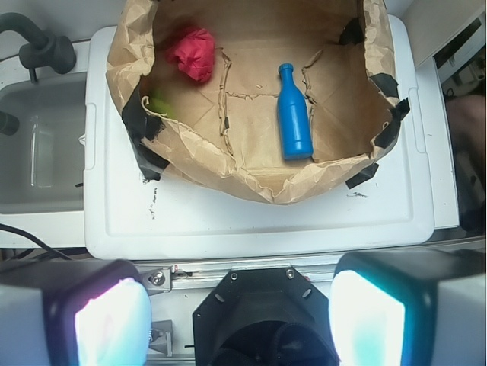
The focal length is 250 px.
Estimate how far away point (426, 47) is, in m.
0.277
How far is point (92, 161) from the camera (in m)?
0.301
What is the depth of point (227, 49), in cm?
30.9
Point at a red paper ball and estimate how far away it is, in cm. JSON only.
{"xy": [191, 52], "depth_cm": 25.9}
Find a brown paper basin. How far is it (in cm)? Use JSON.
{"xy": [252, 179], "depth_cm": 16.3}
